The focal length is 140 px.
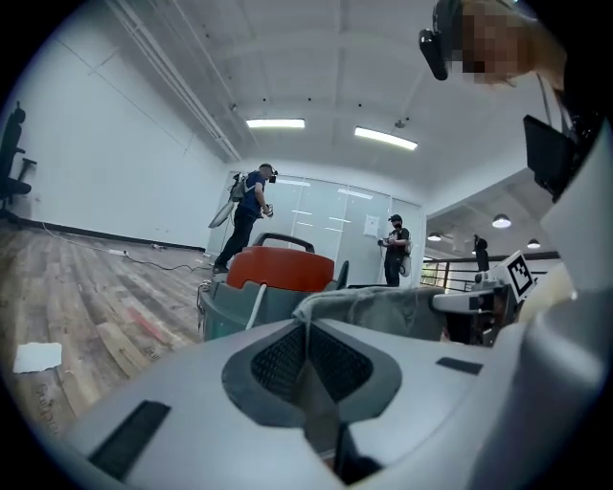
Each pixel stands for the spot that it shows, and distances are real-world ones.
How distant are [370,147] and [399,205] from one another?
5.740 ft

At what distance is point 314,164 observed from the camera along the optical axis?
3.49 m

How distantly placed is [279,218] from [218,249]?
1853 millimetres

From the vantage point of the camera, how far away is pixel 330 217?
3.32 m

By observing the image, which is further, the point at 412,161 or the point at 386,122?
the point at 412,161

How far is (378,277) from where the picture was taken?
311.9 cm

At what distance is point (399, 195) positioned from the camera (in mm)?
3243

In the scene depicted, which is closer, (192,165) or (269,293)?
(269,293)

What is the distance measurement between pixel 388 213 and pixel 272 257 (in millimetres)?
3738

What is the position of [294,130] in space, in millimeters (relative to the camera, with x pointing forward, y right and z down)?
(3261, -322, -3075)

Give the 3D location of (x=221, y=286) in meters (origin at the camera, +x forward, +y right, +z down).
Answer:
(0.207, -0.135, 0.066)

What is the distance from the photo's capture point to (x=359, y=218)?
3.27 meters

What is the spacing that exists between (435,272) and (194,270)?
6.22m

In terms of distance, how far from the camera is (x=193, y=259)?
2.09 meters

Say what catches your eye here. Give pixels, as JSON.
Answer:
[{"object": "plain white wall", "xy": [105, 163]}]

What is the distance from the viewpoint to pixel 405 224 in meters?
3.17

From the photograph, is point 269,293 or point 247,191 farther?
point 247,191

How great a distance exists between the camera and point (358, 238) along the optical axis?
10.605ft
